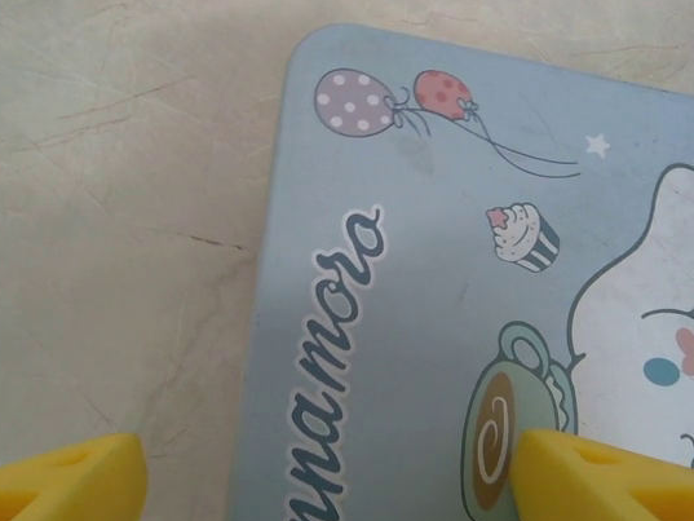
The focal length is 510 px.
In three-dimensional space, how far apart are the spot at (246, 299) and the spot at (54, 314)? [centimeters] 5.9 centimeters
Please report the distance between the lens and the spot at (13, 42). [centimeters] 17.0 centimeters
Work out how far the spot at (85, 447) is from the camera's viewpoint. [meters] 0.080 meters
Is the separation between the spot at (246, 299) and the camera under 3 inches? nope
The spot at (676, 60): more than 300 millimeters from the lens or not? nope
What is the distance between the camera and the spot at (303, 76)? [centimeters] 10.5 centimeters
